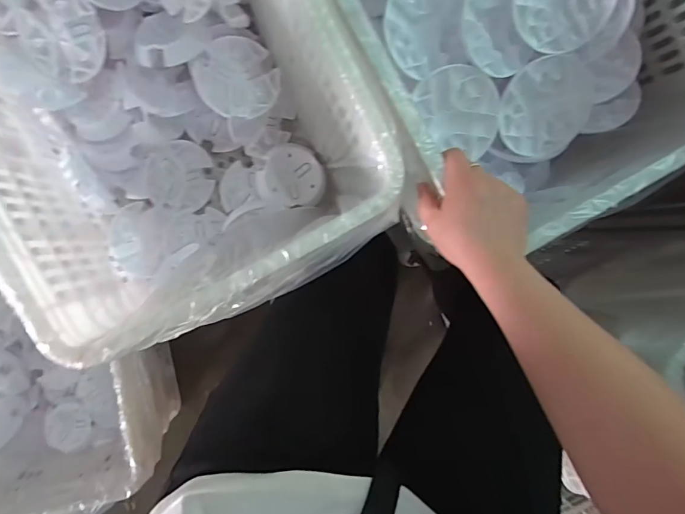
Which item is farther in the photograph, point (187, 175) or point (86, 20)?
point (187, 175)

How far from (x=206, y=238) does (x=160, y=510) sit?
365mm

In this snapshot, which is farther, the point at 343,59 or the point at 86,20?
the point at 86,20

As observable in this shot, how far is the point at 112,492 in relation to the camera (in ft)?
2.183

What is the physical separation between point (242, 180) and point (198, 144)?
3.22 inches

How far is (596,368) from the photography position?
30.7cm

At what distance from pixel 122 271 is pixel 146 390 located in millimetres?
261

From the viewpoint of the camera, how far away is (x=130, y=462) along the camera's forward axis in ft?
2.193

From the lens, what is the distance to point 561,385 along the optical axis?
1.055ft

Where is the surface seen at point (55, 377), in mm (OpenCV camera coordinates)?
(-565, 235, 812)

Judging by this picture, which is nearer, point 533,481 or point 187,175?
point 533,481

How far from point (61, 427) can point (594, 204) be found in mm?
931

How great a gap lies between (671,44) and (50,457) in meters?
1.130

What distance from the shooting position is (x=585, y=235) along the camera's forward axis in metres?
0.968

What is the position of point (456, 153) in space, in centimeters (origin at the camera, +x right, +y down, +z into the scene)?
(10.5, -9.7, 41.8)

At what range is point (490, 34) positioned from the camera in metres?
0.481

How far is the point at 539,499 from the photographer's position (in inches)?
16.52

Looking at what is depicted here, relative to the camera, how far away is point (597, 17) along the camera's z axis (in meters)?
0.474

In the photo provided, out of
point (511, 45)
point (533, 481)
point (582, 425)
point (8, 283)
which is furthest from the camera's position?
point (511, 45)

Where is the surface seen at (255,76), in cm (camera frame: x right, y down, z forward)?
(-11.5, -23.6, 56.3)

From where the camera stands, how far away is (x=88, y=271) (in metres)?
0.481

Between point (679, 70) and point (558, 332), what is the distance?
1.328ft

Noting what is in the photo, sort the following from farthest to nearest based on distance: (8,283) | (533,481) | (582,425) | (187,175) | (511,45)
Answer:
1. (187,175)
2. (511,45)
3. (533,481)
4. (8,283)
5. (582,425)
